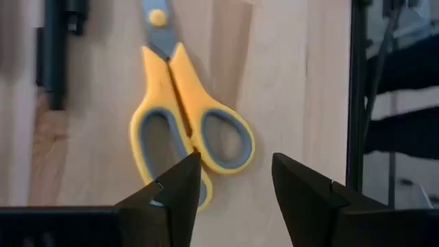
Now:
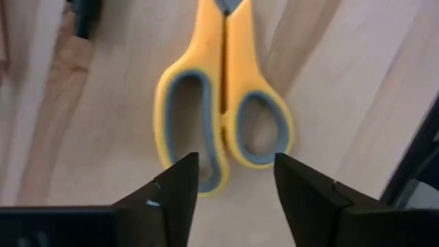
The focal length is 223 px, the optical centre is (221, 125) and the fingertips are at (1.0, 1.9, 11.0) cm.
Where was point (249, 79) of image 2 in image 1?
[201, 100]
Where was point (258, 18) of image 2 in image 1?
[193, 59]
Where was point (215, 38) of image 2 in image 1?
[164, 80]
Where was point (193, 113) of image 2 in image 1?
[165, 143]
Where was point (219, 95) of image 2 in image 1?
[182, 123]
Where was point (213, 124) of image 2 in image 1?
[185, 146]
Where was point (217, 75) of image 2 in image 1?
[175, 108]
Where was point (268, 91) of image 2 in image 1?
[220, 106]
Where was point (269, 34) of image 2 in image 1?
[206, 67]
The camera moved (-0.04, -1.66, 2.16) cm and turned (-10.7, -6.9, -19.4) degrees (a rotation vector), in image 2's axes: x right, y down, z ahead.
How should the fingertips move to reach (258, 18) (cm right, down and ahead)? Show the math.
Same point in image 1: (193, 59)
Lens distortion: small
With the camera's turn undone = (193, 59) rotated by (10.7, 6.9, 19.4) degrees = (251, 10)
Parallax in y = 10 − 18 = -8 px, too small to triangulate
Depth by eye ≈ 11.4 cm
Right of the camera = (x − centre x) × depth / focal length = (258 − 221) × 11.4 / 223 = 1.9 cm
Down from the camera = (y − centre y) × depth / focal length = (18 − 125) × 11.4 / 223 = -5.5 cm
From the fingertips = (right, down, depth) − fingertips = (1.9, -5.5, 11.4) − (1.0, 1.9, 11.0) = (0.9, -7.4, 0.4) cm
Between the fingers? no
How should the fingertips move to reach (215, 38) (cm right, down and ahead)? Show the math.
Same point in image 1: (164, 80)
Lens distortion: small
With the camera's turn undone = (164, 80) rotated by (10.7, 6.9, 19.4) degrees = (215, 24)
Parallax in y = 24 − 38 = -14 px
Pixels from centre = 24 − 125 = -101 px
Depth = (focal length × move down − pixels from centre × move ahead) / parallax = (223 × (-1.66) − (-101) × 2.16) / (-14) = (-370.18 − (-218.16)) / (-14) = -152.02 / (-14) = 10.9 cm
Right of the camera = (x − centre x) × depth / focal length = (215 − 221) × 10.9 / 223 = -0.3 cm
Down from the camera = (y − centre y) × depth / focal length = (38 − 125) × 10.9 / 223 = -4.3 cm
From the fingertips = (right, down, depth) − fingertips = (-0.3, -4.3, 10.9) − (1.0, 1.9, 11.0) = (-1.3, -6.2, -0.1) cm
Between the fingers? no
